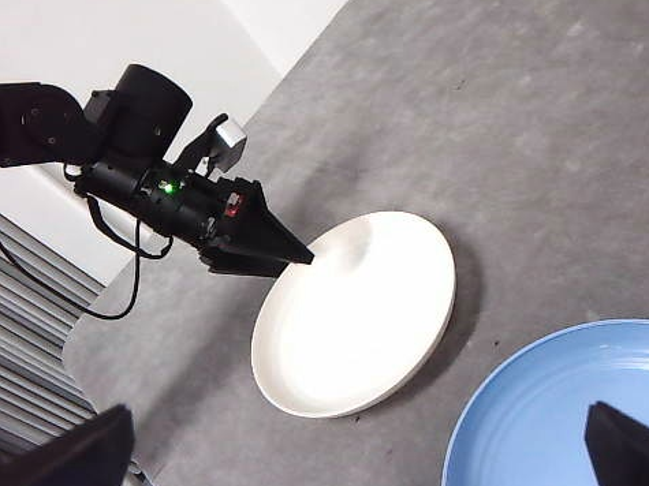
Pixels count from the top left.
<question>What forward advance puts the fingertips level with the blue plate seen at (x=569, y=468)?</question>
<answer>~19.2 cm</answer>
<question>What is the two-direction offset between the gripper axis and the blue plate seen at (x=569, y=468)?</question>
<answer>right 12.2 cm, down 16.5 cm</answer>
